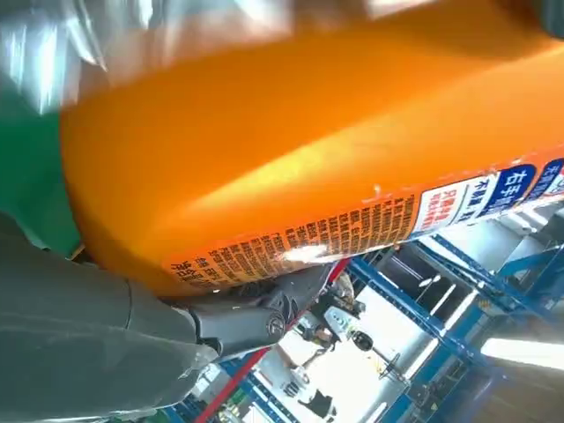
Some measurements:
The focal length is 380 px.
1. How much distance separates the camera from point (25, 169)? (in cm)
Approximately 28.2 centimetres.
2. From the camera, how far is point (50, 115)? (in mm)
267 millimetres.
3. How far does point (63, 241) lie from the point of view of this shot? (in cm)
It's 37.8 centimetres away.
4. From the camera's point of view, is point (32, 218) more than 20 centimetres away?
yes
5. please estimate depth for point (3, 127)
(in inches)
About 9.6 inches.
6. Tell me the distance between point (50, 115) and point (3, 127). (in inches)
Best guess: 1.3 inches.
